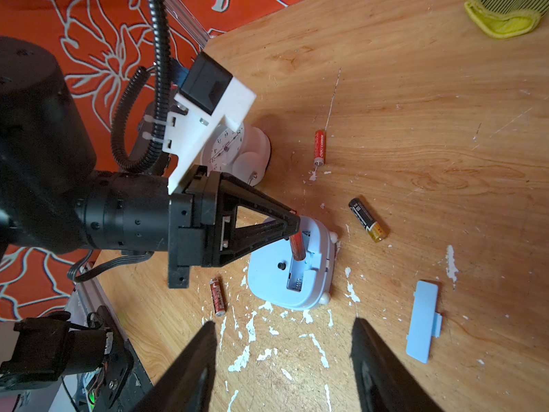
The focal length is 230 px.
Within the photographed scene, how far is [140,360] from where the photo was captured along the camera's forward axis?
388mm

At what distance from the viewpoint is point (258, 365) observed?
0.265 meters

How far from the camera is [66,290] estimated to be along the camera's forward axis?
659 mm

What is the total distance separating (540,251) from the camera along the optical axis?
161mm

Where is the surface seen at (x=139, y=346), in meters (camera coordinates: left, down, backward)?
(0.224, 0.218, -0.402)

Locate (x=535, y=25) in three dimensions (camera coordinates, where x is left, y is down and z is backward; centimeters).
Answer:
(-25.1, -16.1, -20.4)

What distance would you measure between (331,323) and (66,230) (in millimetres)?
231

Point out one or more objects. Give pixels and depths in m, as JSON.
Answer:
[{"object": "black-and-gold battery", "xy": [369, 219], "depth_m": 0.231}, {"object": "dark red battery", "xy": [218, 296], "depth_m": 0.323}, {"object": "pale blue alarm", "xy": [270, 281], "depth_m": 0.243}, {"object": "white clock", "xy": [227, 146], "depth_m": 0.376}]

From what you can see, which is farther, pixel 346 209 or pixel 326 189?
pixel 326 189

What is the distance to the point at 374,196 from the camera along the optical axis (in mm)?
249

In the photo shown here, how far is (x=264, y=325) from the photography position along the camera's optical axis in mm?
277

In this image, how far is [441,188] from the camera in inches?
8.36

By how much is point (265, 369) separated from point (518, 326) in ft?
0.742

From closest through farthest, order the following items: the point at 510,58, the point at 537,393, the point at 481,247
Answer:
the point at 537,393 < the point at 481,247 < the point at 510,58

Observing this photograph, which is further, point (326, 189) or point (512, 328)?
point (326, 189)

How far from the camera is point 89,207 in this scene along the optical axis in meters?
0.165

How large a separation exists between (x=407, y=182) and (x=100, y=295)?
0.657 metres

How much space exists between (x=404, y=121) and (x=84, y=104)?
2.408 feet
